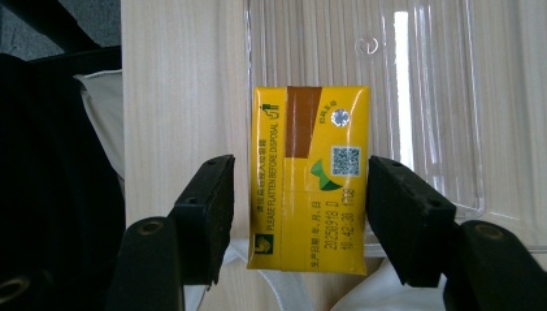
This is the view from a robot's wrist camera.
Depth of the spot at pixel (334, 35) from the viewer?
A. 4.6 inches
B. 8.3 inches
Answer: B
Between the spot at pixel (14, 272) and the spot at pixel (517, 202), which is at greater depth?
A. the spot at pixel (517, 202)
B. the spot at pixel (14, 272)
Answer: B
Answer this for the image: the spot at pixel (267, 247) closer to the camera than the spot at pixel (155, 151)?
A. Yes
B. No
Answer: A
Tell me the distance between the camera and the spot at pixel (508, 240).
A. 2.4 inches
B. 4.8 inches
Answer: A
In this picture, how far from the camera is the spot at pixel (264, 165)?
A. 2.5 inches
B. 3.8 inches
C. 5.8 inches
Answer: B
